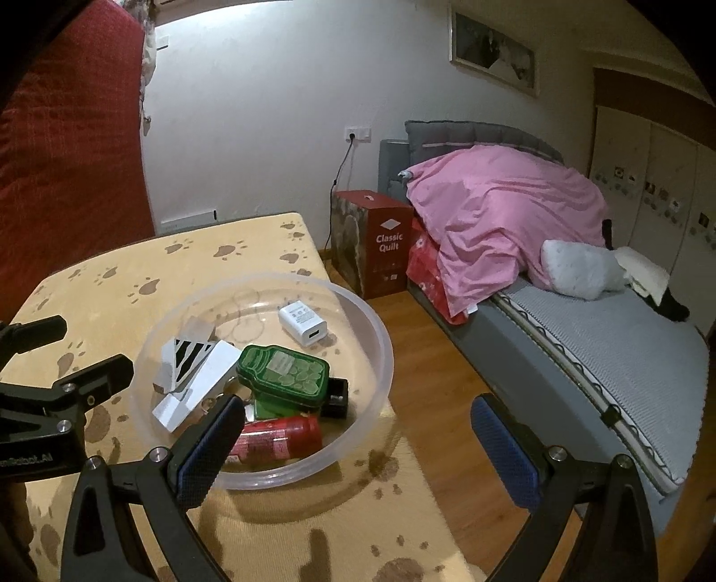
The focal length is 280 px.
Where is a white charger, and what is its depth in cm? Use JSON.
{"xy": [304, 325], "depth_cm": 25.3}
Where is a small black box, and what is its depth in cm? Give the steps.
Location: (338, 399)
Endpoints: (333, 419), (338, 377)
Size in pixels = √((338 − 333)² + (419 − 377)²) = 42 px
True size ≈ 3.1 cm
Depth = focal length × true size / size in pixels = 280 × 3.1 / 42 = 20.7 cm
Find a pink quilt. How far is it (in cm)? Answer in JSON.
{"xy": [501, 215], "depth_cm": 91.8}
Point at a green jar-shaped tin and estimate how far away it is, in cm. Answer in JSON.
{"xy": [287, 374], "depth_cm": 18.5}
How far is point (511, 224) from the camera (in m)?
0.908
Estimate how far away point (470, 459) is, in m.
0.822
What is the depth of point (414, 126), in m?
1.375
